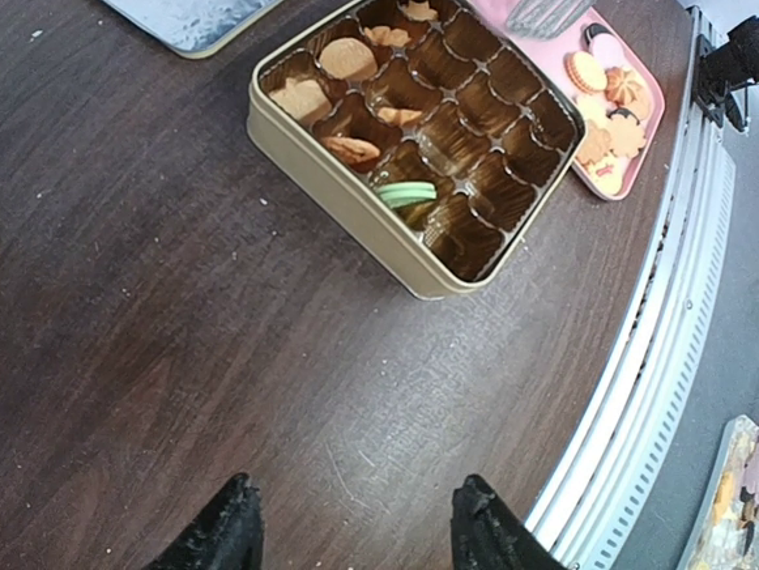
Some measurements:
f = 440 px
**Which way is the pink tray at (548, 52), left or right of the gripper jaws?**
right

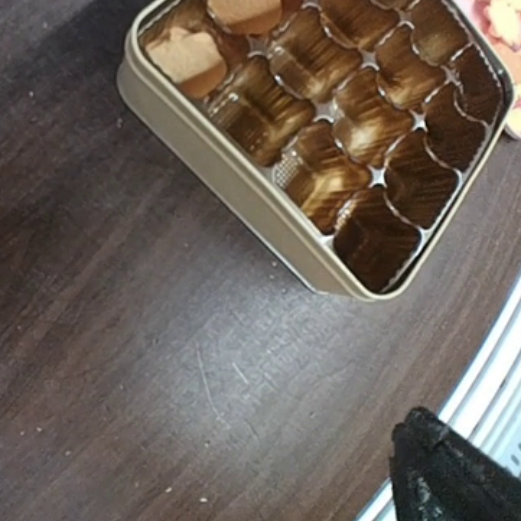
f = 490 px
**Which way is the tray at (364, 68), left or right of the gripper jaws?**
right

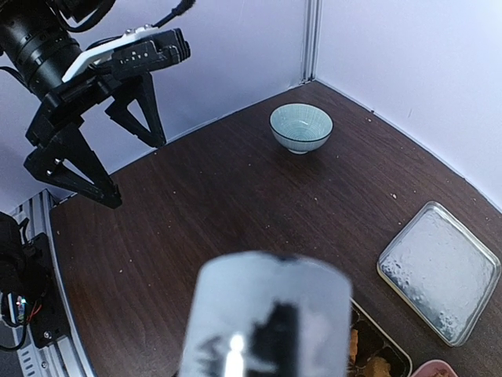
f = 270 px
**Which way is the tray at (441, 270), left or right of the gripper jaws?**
right

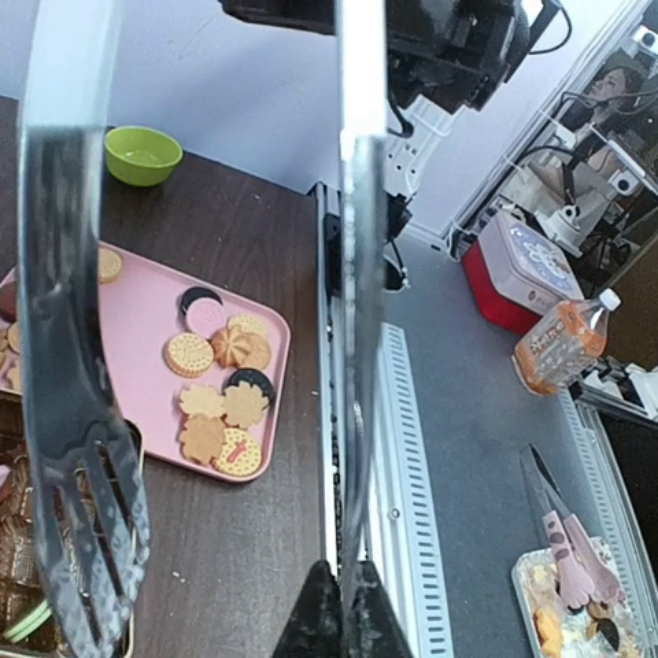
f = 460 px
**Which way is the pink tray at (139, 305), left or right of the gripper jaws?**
left

